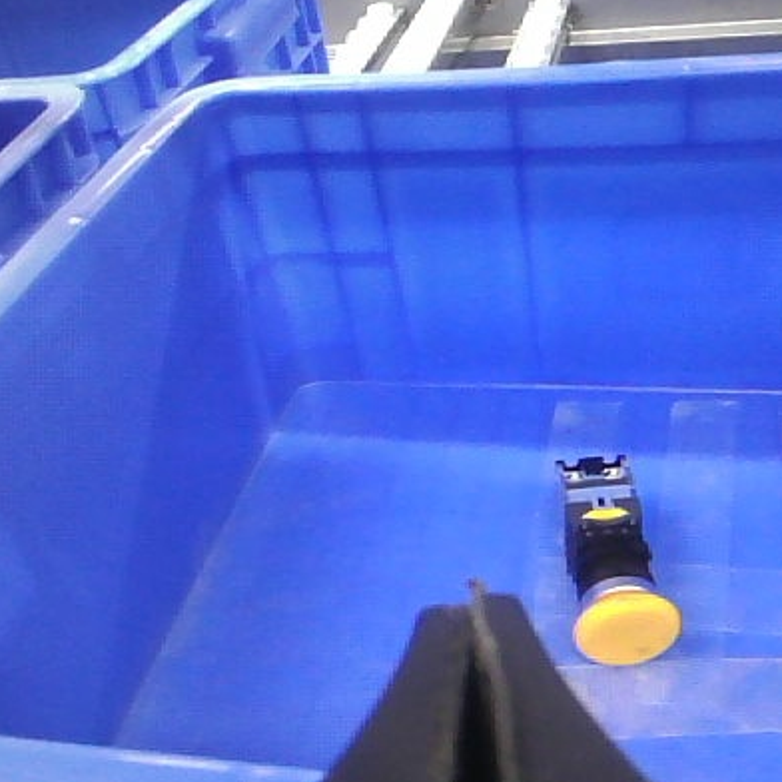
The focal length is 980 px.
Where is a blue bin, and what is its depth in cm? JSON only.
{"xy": [266, 397], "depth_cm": 48.7}
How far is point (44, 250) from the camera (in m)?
0.334
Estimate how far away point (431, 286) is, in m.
0.461
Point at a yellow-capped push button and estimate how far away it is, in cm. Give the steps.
Pixel: (629, 627)
Opposite edges: (575, 626), (681, 626)
Apparent span = 681 - 575 = 106 px
True span ≈ 3.9 cm
Depth = focal length · true span / apparent span = 980 · 3.9 / 106 = 36.1 cm
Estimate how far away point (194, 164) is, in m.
0.413
